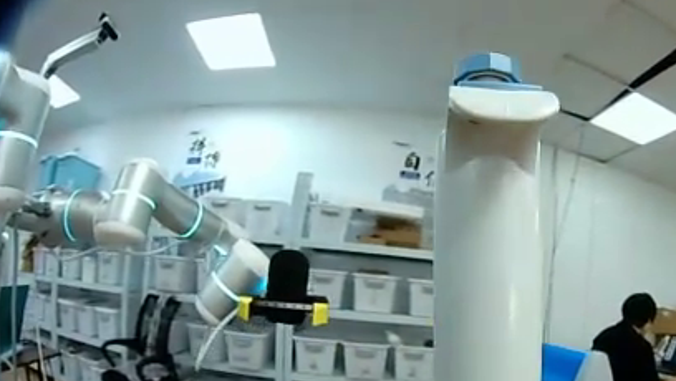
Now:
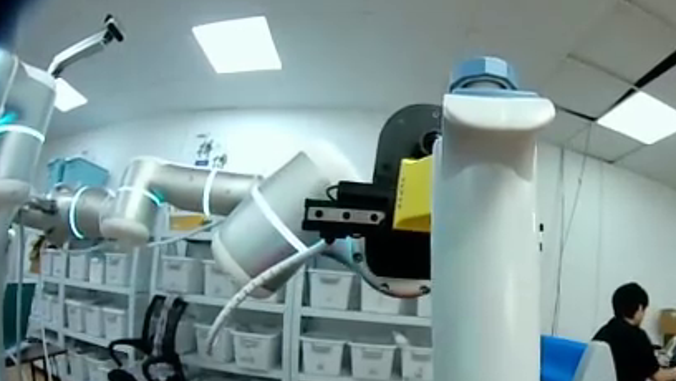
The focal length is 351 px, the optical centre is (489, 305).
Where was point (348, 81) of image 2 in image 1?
[343, 79]
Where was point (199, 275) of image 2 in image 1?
[192, 274]
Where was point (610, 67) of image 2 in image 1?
[606, 68]
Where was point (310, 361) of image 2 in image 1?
[303, 361]
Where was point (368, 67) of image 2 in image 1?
[363, 65]
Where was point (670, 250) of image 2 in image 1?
[662, 250]
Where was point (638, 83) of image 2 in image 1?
[633, 84]
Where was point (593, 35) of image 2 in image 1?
[590, 36]
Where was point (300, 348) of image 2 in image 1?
[293, 347]
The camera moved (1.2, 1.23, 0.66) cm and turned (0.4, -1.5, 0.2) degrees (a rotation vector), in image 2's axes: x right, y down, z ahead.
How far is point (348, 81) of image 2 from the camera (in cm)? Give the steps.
Match in image 1: (343, 79)
Lens distortion: too large to triangulate
Depth by eye ~ 208.6 cm
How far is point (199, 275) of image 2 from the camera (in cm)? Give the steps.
Match in image 1: (192, 274)
Lens distortion: too large to triangulate
Depth by eye ~ 174.3 cm
